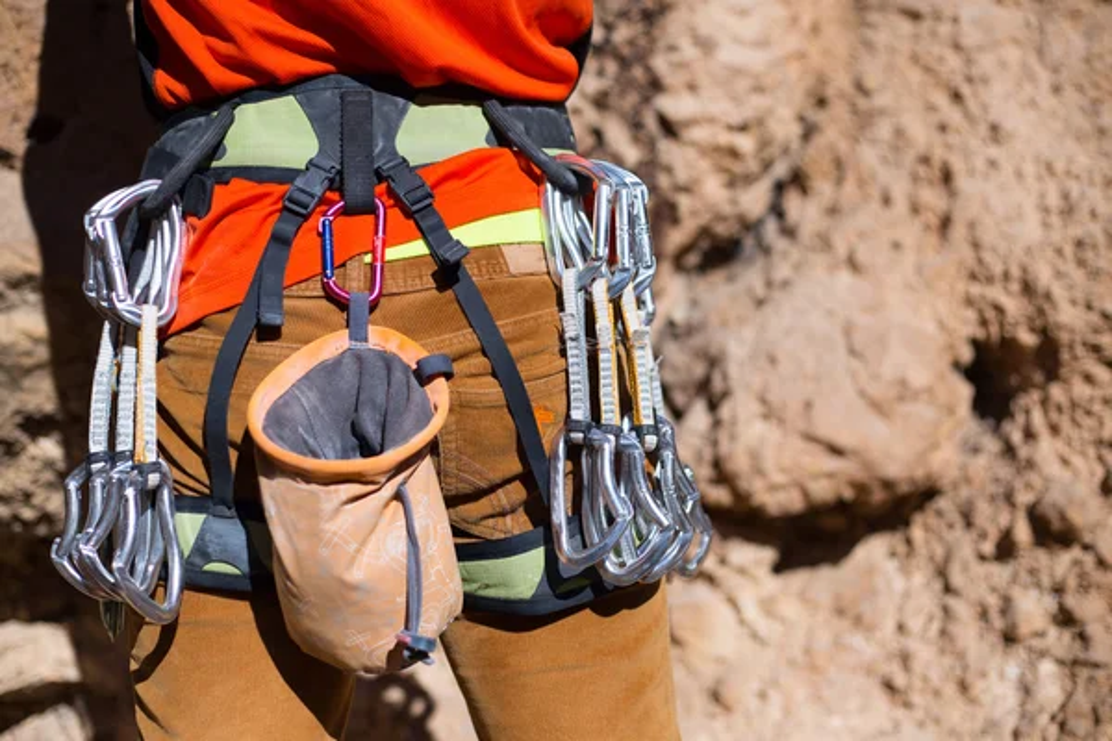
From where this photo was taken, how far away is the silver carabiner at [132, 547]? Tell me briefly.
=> Around 111.9 cm.
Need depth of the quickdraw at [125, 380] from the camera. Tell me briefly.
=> The camera is 112.8 cm from the quickdraw at [125, 380].
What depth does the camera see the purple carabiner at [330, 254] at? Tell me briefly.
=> It's about 111.7 cm away.
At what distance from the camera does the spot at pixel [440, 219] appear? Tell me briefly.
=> 112.5 cm, roughly.
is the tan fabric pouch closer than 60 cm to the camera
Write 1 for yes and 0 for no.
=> 0
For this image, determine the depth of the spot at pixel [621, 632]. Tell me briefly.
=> That's 119.6 cm.
